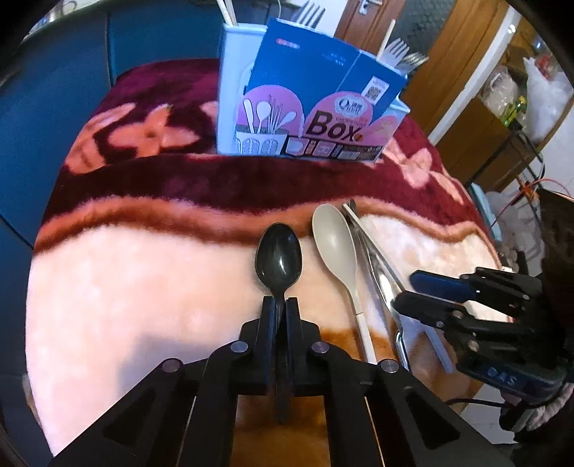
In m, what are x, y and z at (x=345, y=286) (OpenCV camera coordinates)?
(0.041, 0.026, 0.137)

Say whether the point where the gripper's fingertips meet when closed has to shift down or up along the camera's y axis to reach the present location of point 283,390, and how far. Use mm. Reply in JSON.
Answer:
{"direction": "down", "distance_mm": 40}

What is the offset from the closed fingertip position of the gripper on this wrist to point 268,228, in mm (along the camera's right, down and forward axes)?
(-8, -45, 5)

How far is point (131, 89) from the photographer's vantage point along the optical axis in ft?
0.675

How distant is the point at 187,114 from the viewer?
19.6 cm

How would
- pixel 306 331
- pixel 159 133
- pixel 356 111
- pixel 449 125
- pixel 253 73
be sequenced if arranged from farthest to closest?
1. pixel 449 125
2. pixel 159 133
3. pixel 356 111
4. pixel 253 73
5. pixel 306 331

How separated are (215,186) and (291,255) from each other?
0.258 ft

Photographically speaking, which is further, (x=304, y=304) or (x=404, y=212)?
(x=404, y=212)

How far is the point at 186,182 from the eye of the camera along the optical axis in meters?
0.151

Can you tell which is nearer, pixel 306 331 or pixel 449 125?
pixel 306 331

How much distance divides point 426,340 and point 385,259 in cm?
7.7

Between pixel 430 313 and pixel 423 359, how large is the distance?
0.161ft

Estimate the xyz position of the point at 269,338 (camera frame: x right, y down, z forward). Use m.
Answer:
(-0.005, 0.038, 0.085)

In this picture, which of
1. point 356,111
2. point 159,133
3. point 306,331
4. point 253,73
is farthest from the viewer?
point 159,133

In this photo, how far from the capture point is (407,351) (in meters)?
0.130

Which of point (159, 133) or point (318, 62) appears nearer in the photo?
point (318, 62)

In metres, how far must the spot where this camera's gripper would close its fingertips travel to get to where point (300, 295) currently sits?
0.013

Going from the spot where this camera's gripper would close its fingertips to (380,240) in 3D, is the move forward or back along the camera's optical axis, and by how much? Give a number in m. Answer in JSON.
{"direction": "forward", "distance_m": 0.040}

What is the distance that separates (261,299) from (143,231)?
90 mm

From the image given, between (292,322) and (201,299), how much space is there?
0.183 feet

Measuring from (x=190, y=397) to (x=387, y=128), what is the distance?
0.255 m

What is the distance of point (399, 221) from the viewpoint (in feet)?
0.617

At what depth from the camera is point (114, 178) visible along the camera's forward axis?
0.455 ft

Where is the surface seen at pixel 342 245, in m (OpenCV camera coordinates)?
(0.042, 0.000, 0.149)

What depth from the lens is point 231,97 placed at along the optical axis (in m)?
0.135

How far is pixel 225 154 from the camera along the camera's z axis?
0.181m

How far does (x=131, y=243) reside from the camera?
0.398ft
